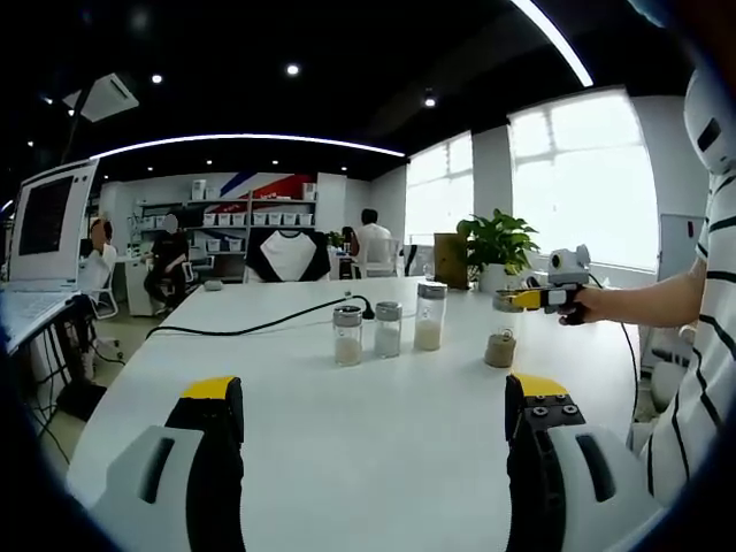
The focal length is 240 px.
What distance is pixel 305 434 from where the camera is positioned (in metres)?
0.20

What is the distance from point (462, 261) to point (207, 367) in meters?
1.01

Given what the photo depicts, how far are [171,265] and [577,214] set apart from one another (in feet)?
14.95

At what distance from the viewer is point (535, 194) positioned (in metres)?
2.15

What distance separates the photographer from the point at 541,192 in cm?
207.8

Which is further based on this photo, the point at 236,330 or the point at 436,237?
the point at 436,237

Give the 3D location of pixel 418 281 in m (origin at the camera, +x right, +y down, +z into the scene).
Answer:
(0.226, 0.043, 1.269)

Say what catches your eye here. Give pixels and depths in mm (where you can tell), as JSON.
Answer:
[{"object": "monitor", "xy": [47, 219]}, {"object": "long white table", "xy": [378, 427], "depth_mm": 221}, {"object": "smooth white desk", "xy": [368, 460], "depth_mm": 171}]

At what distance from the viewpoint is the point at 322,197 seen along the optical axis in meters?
5.12

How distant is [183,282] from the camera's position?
228.6 centimetres

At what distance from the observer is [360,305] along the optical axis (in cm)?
74.1

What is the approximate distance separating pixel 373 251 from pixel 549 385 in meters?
2.79

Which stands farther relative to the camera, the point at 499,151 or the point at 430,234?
the point at 430,234

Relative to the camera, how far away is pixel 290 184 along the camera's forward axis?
5.03m

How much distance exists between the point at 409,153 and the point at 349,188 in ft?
6.41

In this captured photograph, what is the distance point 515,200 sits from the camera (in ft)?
7.88

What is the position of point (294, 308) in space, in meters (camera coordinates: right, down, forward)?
(-0.230, 0.102, 0.659)

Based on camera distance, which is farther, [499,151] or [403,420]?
[499,151]
